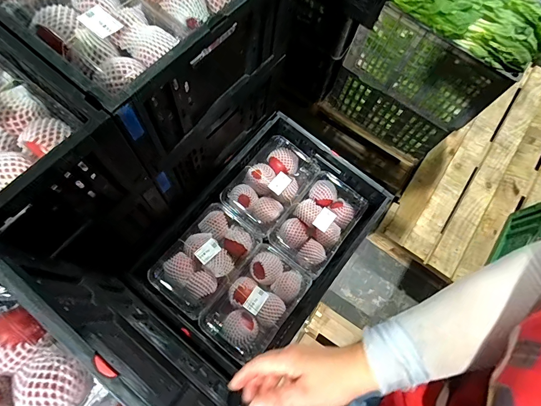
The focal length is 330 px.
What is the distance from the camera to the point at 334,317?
121.8 centimetres

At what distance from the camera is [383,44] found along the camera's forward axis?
1081mm

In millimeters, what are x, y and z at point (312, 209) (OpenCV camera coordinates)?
(120, 18, 944)

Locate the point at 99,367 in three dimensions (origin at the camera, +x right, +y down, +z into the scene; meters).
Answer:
(-0.167, 0.160, 0.324)

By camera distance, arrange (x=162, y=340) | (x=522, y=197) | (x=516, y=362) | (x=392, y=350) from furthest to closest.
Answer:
(x=522, y=197) → (x=162, y=340) → (x=392, y=350) → (x=516, y=362)

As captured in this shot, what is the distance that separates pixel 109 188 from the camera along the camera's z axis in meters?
0.528

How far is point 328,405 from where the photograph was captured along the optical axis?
1.049ft

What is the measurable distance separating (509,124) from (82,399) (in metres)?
1.893

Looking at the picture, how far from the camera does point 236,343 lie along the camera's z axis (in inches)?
31.33

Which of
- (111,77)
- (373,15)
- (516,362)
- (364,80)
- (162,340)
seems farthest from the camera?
(364,80)

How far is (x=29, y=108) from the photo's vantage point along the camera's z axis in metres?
0.479

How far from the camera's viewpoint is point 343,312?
136.6cm

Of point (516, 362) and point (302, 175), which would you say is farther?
point (302, 175)

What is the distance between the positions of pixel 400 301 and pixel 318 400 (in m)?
1.200

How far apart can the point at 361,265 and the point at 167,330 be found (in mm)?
936

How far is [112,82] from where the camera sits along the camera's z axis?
19.30 inches

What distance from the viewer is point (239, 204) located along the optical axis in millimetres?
912

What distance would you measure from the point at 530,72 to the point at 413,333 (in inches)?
79.90

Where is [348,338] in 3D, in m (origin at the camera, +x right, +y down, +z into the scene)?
(0.282, 0.493, 1.208)

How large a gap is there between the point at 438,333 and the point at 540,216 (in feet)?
3.984

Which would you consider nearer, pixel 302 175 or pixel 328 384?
pixel 328 384

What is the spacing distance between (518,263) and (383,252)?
116.0 centimetres

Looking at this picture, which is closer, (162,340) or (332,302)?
(162,340)
